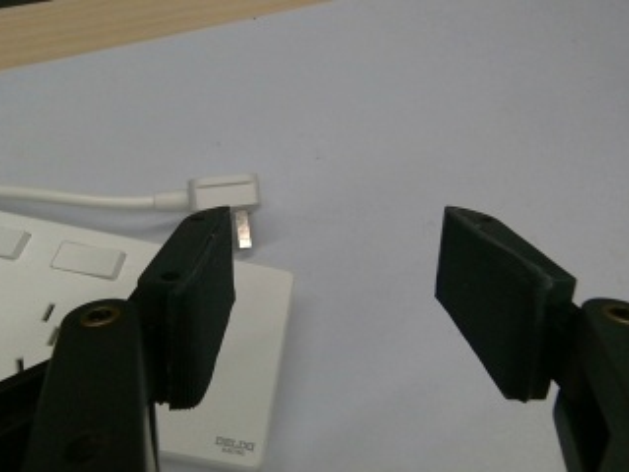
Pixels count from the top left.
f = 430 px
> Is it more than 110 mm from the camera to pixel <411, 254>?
Yes.
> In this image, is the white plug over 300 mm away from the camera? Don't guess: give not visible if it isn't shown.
No.
